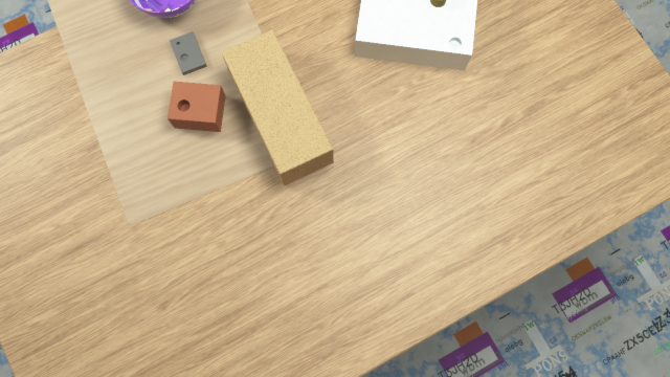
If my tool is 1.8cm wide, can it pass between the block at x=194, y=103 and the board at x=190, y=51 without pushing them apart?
Yep.

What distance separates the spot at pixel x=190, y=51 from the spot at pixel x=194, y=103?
Around 10.5cm.

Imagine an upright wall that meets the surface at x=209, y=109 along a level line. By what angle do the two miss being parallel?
Around 90 degrees.

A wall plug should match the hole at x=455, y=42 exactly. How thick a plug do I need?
Around 1.9cm.

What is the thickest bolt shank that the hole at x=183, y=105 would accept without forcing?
Around 1.9cm.

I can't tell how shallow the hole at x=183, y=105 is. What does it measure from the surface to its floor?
Around 1.7cm.

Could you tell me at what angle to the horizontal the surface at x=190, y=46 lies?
Around 0 degrees.

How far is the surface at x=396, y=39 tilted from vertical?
Around 89 degrees.

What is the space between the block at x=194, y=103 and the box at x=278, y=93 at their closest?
Around 2.1cm.

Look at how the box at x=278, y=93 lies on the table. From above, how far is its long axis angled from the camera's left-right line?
Around 64 degrees.

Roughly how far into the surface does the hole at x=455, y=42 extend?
Around 1.1cm.

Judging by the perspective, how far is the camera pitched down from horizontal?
Around 77 degrees.

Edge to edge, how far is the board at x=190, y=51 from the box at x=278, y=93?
Around 3.6cm.

